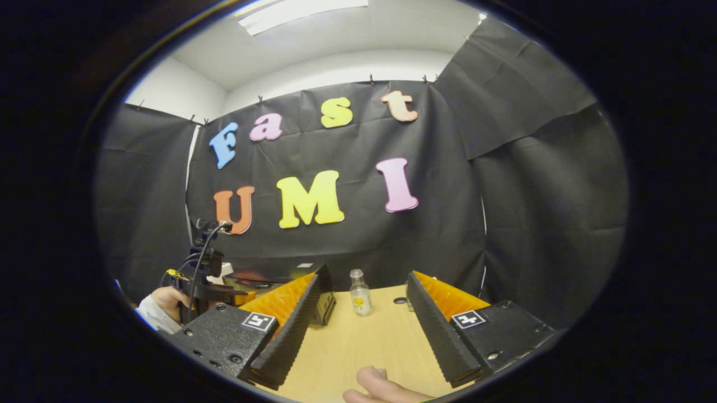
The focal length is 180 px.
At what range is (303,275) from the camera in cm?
50.0

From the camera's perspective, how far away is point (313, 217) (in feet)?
3.075

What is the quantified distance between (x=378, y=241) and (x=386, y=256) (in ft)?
0.320

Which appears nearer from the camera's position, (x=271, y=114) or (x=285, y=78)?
(x=271, y=114)

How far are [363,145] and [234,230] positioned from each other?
954 mm

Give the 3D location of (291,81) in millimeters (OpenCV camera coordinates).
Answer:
(-552, -1129, 1045)

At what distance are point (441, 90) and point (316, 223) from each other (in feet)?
4.270

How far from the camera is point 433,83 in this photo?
0.965m

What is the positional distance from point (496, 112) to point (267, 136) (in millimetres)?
1288

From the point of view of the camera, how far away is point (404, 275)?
876mm

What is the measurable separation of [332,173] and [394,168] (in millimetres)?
337

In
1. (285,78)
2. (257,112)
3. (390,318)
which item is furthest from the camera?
(285,78)

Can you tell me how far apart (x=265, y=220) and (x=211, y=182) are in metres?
0.537

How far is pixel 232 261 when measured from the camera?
84.1 cm

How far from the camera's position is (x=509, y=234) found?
639 millimetres

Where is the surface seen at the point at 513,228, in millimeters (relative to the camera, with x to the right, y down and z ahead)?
(719, 127, 611)

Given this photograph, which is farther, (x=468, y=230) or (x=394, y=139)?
(x=394, y=139)

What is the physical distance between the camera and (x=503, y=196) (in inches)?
26.28

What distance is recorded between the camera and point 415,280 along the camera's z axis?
12.7cm

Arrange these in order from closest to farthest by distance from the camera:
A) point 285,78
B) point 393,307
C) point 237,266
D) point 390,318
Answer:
point 390,318 → point 393,307 → point 237,266 → point 285,78

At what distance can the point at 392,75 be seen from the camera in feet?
3.367

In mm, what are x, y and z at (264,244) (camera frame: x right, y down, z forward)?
(-534, 254, 892)

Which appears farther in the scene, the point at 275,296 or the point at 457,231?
the point at 457,231
